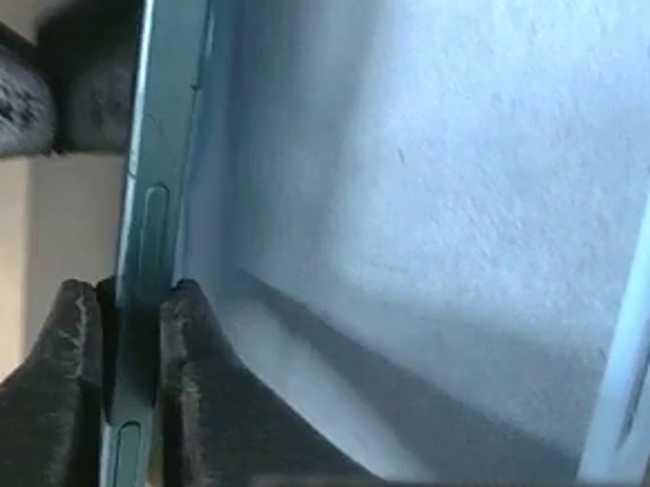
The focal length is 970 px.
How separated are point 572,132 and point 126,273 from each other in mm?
58

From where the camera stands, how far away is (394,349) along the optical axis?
0.474ft

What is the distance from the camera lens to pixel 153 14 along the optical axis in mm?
118

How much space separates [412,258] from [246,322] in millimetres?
40

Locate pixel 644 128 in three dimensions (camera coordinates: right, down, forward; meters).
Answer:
(0.033, -0.012, 0.110)

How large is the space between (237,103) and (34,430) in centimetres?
8.0

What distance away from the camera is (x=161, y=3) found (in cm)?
11.8

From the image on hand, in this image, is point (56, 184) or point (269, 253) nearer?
point (269, 253)

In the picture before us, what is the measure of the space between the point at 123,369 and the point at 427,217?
46 mm

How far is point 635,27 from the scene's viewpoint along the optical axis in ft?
0.36

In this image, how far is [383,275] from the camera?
142mm

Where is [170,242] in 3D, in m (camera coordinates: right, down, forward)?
(-0.021, 0.000, 0.130)

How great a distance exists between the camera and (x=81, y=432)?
89 millimetres

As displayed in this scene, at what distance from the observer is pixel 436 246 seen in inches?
5.28

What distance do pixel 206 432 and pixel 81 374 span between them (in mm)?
21

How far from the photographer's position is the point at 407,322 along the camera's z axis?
0.14 meters

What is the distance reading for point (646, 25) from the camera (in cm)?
10.8

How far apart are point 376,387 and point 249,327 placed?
2.8 centimetres

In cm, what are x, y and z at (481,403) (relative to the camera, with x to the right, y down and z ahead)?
(2.0, 2.1, 13.6)
